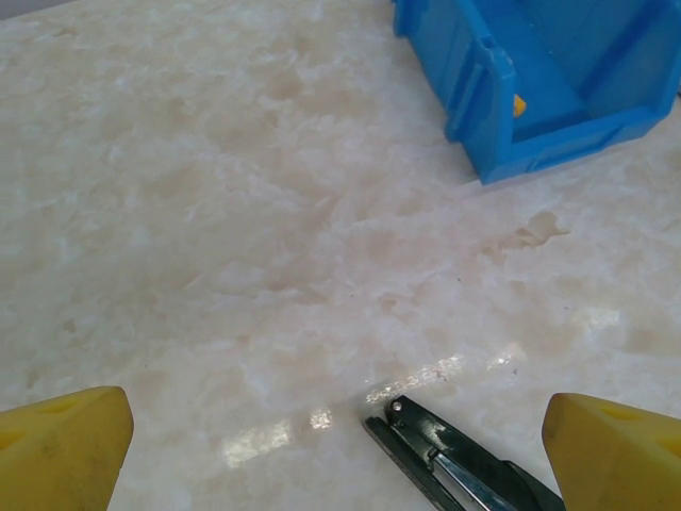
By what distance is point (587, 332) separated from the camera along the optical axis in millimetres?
331

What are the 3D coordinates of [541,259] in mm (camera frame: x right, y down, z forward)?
(176, 0, 352)

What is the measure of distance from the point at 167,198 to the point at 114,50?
197 millimetres

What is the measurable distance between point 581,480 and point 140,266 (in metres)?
0.356

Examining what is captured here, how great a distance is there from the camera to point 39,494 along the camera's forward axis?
6.6 centimetres

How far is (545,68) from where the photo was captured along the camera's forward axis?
0.413 m

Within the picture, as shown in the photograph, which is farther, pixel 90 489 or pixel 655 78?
pixel 655 78

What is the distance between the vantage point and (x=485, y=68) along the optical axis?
294 millimetres

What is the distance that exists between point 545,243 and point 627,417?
1.014 feet

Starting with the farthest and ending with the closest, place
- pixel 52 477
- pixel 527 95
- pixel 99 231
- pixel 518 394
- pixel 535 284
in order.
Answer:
pixel 527 95 > pixel 99 231 > pixel 535 284 > pixel 518 394 > pixel 52 477

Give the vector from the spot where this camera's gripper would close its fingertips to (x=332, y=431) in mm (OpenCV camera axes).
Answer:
(-2, 96, 220)

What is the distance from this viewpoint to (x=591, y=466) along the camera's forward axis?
0.080 meters

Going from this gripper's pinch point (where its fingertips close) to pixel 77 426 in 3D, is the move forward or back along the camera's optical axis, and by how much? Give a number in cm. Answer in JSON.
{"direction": "back", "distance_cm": 1.9}

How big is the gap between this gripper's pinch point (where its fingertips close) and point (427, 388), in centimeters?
24.8

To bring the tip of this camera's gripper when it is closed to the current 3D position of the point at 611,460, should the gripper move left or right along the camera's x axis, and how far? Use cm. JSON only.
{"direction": "right", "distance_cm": 4.9}

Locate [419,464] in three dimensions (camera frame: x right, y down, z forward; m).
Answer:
(0.059, 0.141, 0.285)

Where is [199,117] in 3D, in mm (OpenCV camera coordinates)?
(-132, -140, 412)

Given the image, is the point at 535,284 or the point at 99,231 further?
the point at 99,231

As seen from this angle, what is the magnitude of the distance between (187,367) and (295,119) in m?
0.247

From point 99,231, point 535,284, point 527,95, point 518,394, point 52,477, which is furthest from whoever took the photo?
point 527,95

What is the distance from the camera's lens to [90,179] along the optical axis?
1.290 ft

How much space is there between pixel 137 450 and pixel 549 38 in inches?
20.75

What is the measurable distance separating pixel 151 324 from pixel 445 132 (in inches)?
12.21

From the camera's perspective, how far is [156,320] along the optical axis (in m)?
0.346

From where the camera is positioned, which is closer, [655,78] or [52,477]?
[52,477]

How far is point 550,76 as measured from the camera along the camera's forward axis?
41.0 cm

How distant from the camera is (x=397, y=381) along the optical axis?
324mm
